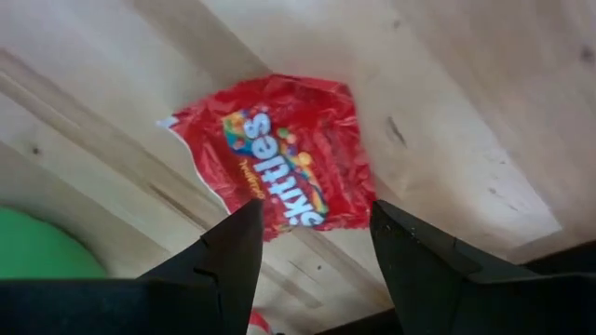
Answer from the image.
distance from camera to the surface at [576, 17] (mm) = 88
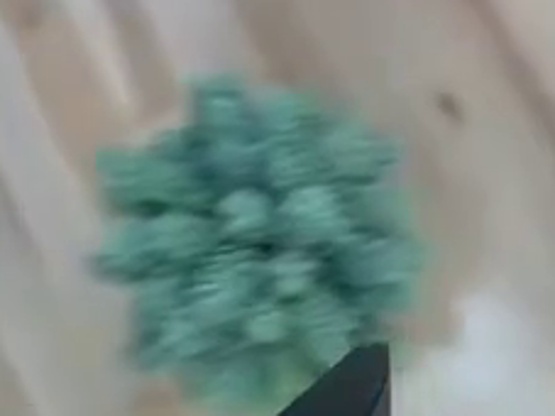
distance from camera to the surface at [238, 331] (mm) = 314
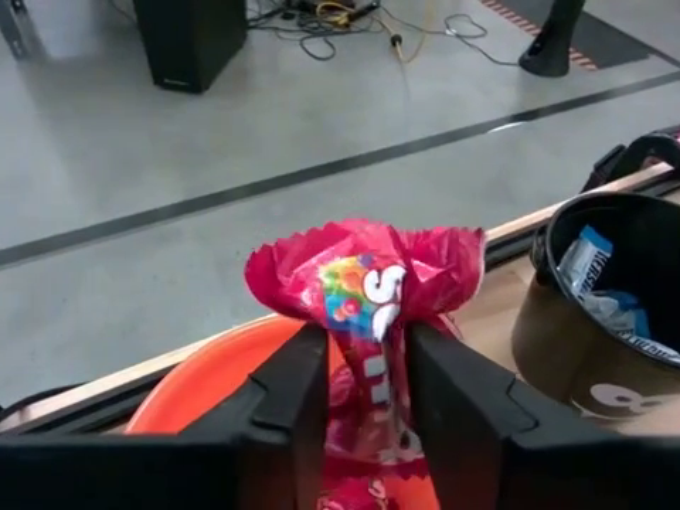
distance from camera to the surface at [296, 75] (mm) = 2264
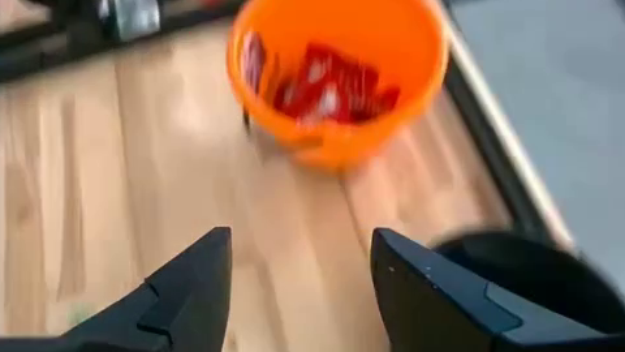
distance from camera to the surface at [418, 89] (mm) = 348
